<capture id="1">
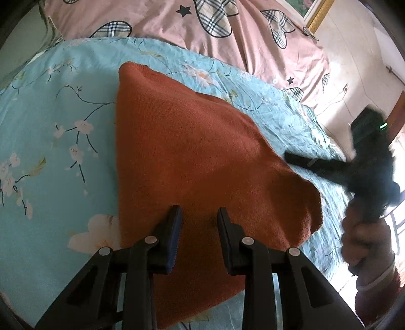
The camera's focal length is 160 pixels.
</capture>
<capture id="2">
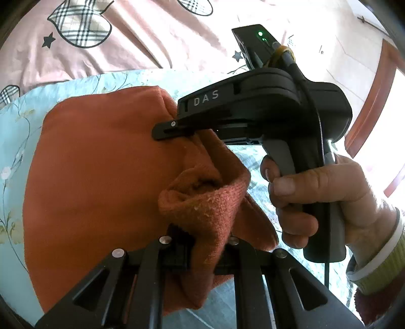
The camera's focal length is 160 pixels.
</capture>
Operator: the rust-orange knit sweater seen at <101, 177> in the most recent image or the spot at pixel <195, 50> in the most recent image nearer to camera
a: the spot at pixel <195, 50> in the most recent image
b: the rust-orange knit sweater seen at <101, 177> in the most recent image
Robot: b
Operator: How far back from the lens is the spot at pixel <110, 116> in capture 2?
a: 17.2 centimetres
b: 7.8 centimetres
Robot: a
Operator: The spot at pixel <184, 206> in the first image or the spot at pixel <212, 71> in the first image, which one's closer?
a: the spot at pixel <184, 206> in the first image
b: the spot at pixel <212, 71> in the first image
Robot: a
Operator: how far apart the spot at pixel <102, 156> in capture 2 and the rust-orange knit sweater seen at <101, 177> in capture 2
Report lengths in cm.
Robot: 2.5 centimetres.
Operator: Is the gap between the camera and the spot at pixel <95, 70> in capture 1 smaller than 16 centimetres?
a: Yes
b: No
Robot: b
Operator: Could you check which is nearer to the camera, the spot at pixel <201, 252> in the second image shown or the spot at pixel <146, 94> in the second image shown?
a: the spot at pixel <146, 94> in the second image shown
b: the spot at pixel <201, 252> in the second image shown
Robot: b
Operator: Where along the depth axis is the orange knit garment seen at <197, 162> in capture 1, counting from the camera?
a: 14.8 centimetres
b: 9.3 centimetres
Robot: a
